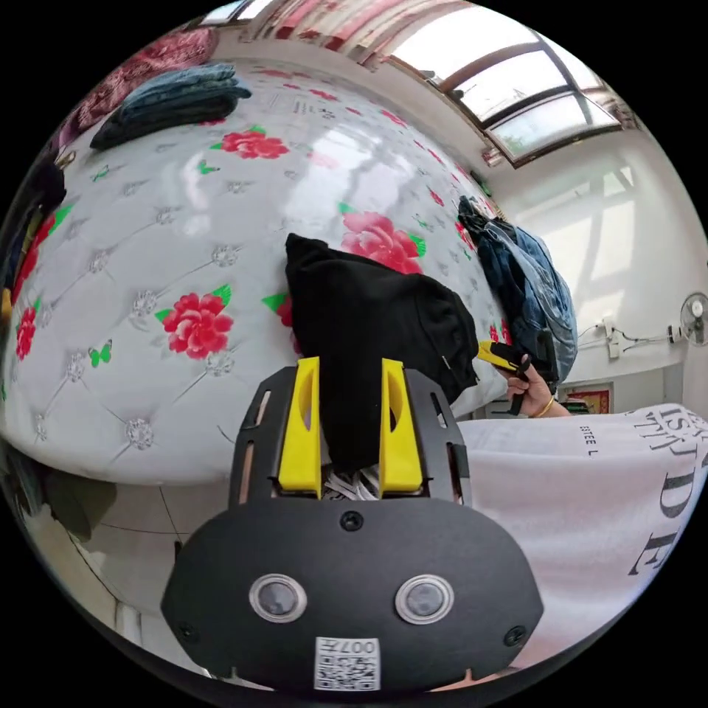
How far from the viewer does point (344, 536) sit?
0.141 feet

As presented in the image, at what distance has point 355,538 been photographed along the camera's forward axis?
4.3cm

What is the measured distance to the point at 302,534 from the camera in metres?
0.043
